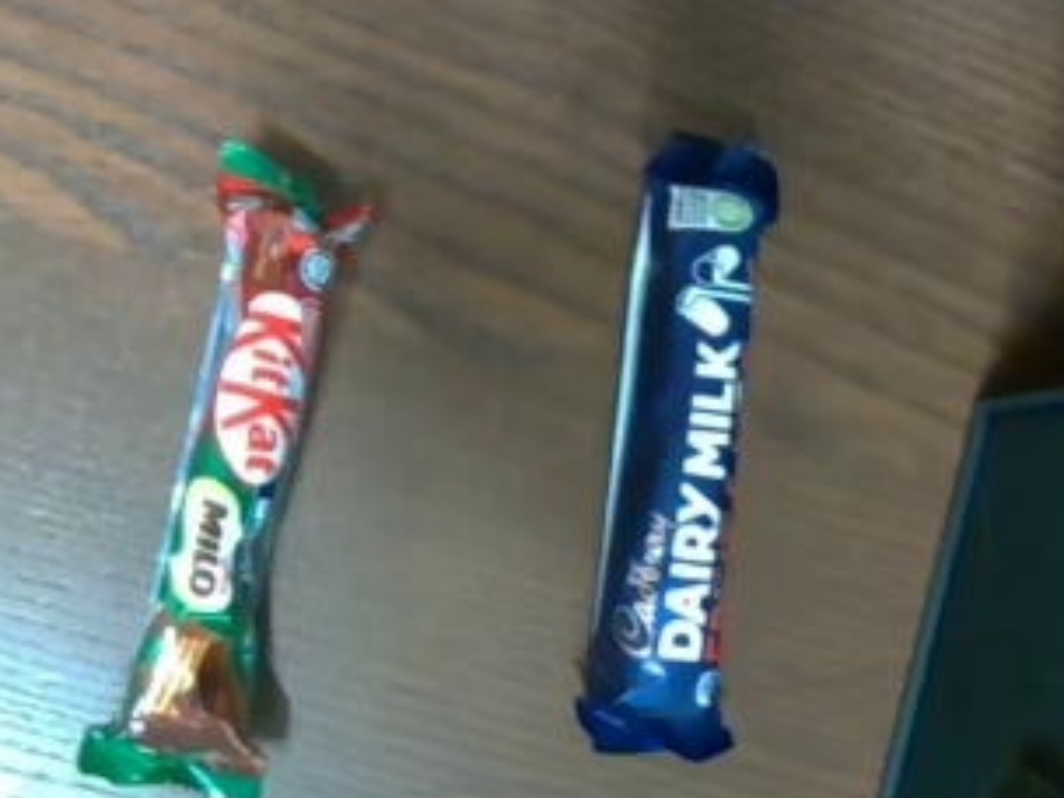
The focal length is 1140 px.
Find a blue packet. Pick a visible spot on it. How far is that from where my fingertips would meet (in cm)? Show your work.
Where the fingertips would meet: at (439, 792), depth ≈ 9.5 cm
Blue packet: at (645, 705), depth ≈ 25.7 cm
Ahead = object depth - fingertip depth = 25.7 - 9.5 = 16.2 cm
Right of the fingertips ≈ 4.5 cm
Down from the fingertips ≈ 3.8 cm
Straight-line distance = sqrt(ahead^2 + right^2 + down^2) = sqrt(16.2^2 + 4.5^2 + 3.8^2) = 17.2 cm
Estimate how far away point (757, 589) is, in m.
0.284
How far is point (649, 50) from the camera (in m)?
0.291
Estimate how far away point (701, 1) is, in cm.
29.4
